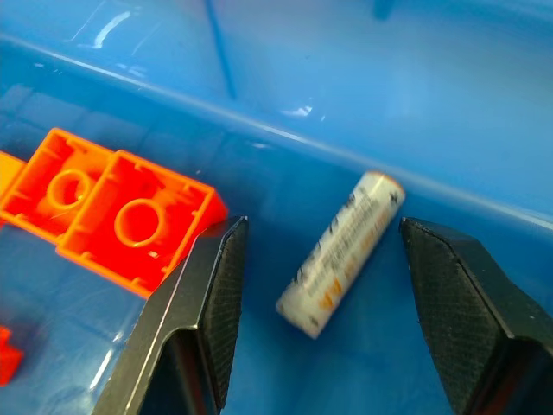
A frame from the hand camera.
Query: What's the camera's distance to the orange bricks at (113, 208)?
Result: Around 0.103m
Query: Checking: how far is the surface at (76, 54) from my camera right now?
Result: Around 0.136m
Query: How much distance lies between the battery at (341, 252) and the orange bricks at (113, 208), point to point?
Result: Around 0.069m
